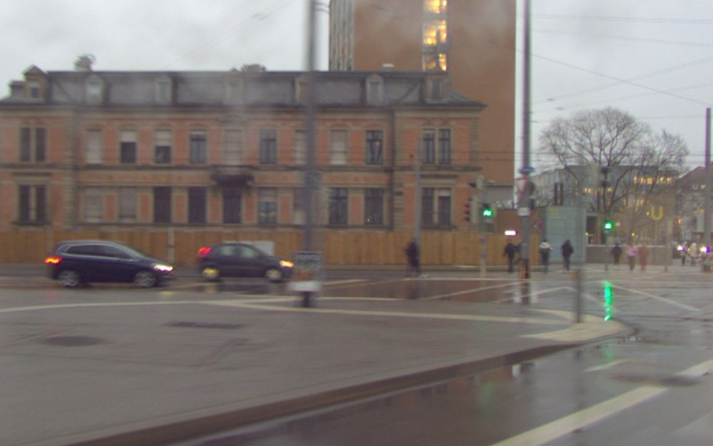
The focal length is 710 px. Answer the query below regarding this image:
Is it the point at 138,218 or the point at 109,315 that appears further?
the point at 138,218

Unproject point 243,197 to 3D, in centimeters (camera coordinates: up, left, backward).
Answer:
(180, 832, -5133)

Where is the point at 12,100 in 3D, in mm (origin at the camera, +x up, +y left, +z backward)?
(8628, 25025, -48654)

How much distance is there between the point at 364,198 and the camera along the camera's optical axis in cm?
5232

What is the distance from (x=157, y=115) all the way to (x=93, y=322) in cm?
4223

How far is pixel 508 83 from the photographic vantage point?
82.3 m

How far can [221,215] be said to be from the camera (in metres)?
51.1

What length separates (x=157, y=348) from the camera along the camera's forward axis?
8721 mm

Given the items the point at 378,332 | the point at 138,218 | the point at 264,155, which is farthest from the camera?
the point at 264,155

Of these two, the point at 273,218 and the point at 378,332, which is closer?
the point at 378,332

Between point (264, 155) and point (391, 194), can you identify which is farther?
point (264, 155)

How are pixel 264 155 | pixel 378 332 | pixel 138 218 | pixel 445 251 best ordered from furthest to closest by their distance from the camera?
pixel 264 155 → pixel 138 218 → pixel 445 251 → pixel 378 332

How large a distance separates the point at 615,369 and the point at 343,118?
145ft

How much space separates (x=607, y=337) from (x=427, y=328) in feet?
10.2

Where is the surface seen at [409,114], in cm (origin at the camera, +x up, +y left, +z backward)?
(743, -365, -5200)

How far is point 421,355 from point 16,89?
5205 centimetres

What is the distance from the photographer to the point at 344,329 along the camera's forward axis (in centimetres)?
1166

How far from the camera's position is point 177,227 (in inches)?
1995

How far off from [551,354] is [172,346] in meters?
5.35

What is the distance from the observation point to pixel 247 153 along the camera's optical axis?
5146 cm

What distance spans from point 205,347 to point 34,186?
45704mm

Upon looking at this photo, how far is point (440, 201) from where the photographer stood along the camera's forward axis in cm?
5252

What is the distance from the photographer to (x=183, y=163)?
50.9 m
